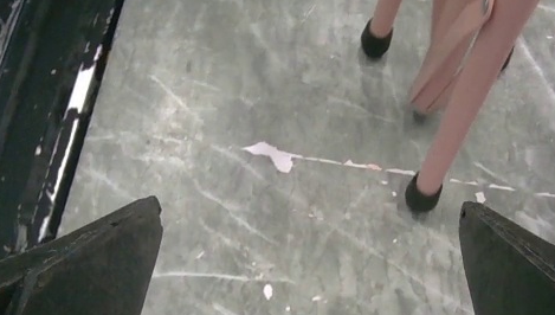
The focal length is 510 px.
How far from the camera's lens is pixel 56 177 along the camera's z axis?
0.336 meters

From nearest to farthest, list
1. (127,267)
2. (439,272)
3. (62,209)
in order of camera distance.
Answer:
(127,267) → (439,272) → (62,209)

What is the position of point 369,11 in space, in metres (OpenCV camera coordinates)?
(0.064, -0.101, 0.349)

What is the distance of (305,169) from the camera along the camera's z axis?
1.065 ft

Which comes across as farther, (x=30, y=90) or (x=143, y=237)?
(x=30, y=90)

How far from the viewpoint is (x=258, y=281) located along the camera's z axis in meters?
0.310

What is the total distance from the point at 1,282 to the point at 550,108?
1.075ft

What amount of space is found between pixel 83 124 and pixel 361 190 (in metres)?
0.184

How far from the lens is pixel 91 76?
0.352 meters

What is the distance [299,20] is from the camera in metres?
0.351

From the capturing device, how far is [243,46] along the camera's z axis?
350mm

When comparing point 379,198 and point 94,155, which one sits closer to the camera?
point 379,198

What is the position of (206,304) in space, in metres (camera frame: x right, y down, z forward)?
(-0.041, 0.087, 0.309)

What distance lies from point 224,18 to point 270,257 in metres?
0.165

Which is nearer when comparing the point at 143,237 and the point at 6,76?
the point at 143,237

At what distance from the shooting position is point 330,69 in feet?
1.118

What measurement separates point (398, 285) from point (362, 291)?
0.022m

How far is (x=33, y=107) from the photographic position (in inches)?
13.71

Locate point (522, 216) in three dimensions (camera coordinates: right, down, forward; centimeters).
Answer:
(15.2, 3.6, 30.6)

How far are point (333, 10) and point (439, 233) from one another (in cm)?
16.7

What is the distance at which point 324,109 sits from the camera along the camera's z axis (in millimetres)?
334

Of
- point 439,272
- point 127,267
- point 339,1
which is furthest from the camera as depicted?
point 339,1

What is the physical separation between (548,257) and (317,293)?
22.1 cm
